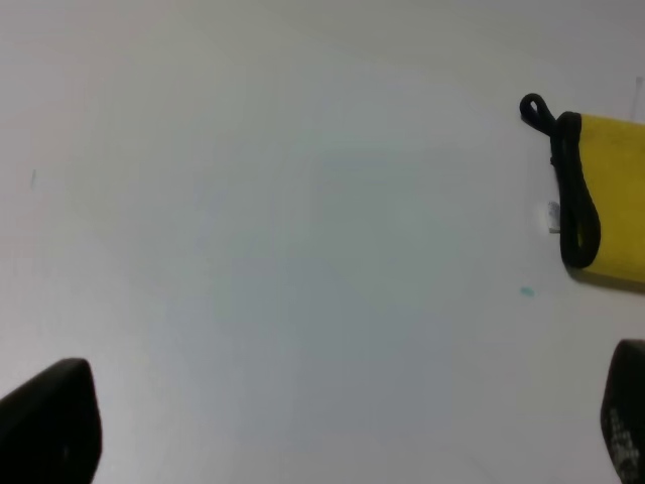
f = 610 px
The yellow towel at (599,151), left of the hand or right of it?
Aligning the TCP with the yellow towel at (599,151) requires a shift to the right.
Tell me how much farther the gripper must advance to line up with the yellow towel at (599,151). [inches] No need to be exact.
To be level with the yellow towel at (599,151), the gripper must still advance 13 in.
